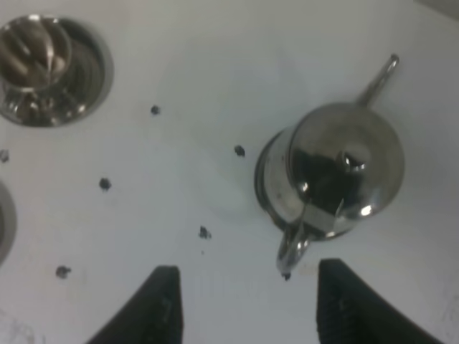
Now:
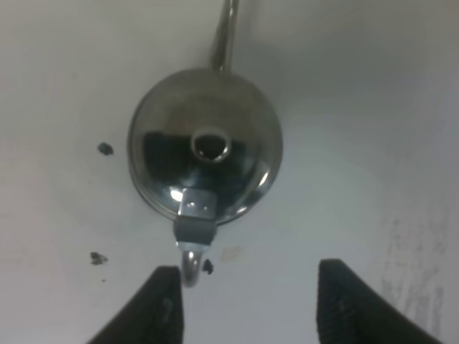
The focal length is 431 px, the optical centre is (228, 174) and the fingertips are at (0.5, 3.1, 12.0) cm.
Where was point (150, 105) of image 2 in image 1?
[315, 120]
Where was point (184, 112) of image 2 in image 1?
[340, 131]
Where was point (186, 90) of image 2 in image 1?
[344, 116]
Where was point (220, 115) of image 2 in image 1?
[366, 141]
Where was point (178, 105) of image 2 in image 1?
[336, 125]
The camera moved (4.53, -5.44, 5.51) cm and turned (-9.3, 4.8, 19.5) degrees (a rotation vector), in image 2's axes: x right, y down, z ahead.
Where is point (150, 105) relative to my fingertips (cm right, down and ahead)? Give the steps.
Match in image 1: (315, 120)
Lens distortion: small
Without the rotation = (315, 120) rotated by (9.3, -4.8, -19.5) degrees = (246, 28)
Shift in x = 246 - 150 = 96 px
Pixels from centre = 246 - 228 = 18 px
Depth = (focal length * move right - pixels from centre * move ahead) / shift = (431 * 4.53 - 18 * 5.51) / 96 = (1952.43 - 99.18) / 96 = 1853.25 / 96 = 19.3 cm
Right of the camera = (x - centre x) * depth / focal length = (150 - 228) * 19.3 / 431 = -3.5 cm
Down from the camera = (y - centre y) * depth / focal length = (105 - 174) * 19.3 / 431 = -3.1 cm
From the fingertips = (right, down, depth) - fingertips = (-3.5, -3.1, 19.3) - (0.5, 3.1, 12.0) = (-4.0, -6.2, 7.3) cm
Would the fingertips close on that exact spot? no
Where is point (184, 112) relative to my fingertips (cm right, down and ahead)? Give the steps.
Match in image 1: (340, 131)
Lens distortion: small
Without the rotation = (340, 131) rotated by (9.3, -4.8, -19.5) degrees = (273, 31)
Shift in x = 273 - 184 = 89 px
Pixels from centre = 273 - 228 = 45 px
Depth = (focal length * move right - pixels from centre * move ahead) / shift = (431 * 4.53 - 45 * 5.51) / 89 = (1952.43 - 247.95) / 89 = 1704.48 / 89 = 19.2 cm
Right of the camera = (x - centre x) * depth / focal length = (184 - 228) * 19.2 / 431 = -2.0 cm
Down from the camera = (y - centre y) * depth / focal length = (112 - 174) * 19.2 / 431 = -2.8 cm
From the fingertips = (right, down, depth) - fingertips = (-2.0, -2.8, 19.2) - (0.5, 3.1, 12.0) = (-2.5, -5.9, 7.2) cm
Would the fingertips close on that exact spot? no
